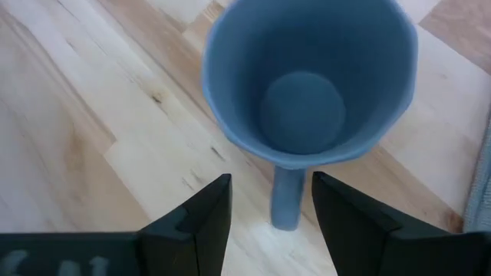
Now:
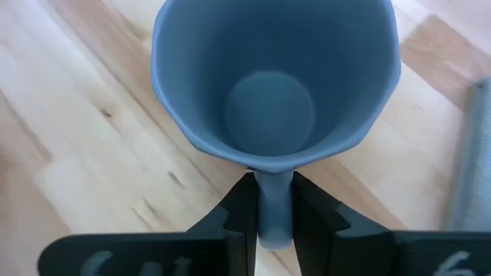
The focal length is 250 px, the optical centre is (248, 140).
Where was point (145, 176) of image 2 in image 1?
[191, 151]
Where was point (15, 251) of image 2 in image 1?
[96, 213]
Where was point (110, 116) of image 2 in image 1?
[160, 102]
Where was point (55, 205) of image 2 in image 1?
[121, 177]
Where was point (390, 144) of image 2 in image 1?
[415, 114]
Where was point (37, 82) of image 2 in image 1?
[100, 77]
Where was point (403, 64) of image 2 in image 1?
[428, 33]
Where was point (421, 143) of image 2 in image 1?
[447, 112]
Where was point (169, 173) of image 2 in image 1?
[211, 148]
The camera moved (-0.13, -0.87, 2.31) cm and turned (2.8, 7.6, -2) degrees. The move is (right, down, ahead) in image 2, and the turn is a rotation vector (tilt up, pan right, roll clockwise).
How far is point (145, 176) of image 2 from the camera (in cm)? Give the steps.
Match in image 1: (191, 151)
Lens distortion: small
With the camera's turn undone = (191, 151) rotated by (-2.8, -7.6, 2) degrees = (154, 161)
Shift in y = 161 - 176 = -15 px
Pixels from centre = 161 - 140 = 21 px
Depth = (focal length * move down - pixels from centre * move ahead) / shift = (250 * (-0.87) - 21 * 2.31) / (-15) = (-217.5 - 48.51) / (-15) = -266.01 / (-15) = 17.7 cm
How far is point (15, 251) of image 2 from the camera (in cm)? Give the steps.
Match in image 1: (96, 213)
Lens distortion: small
With the camera's turn undone = (96, 213) rotated by (-2.8, -7.6, 2) degrees = (40, 228)
Shift in x = 40 - 15 = 25 px
Pixels from centre = 40 - 248 = -208 px
Depth = (focal length * move right - pixels from centre * move ahead) / shift = (250 * (-0.13) - (-208) * 2.31) / 25 = (-32.5 - (-480.48)) / 25 = 447.98 / 25 = 17.9 cm
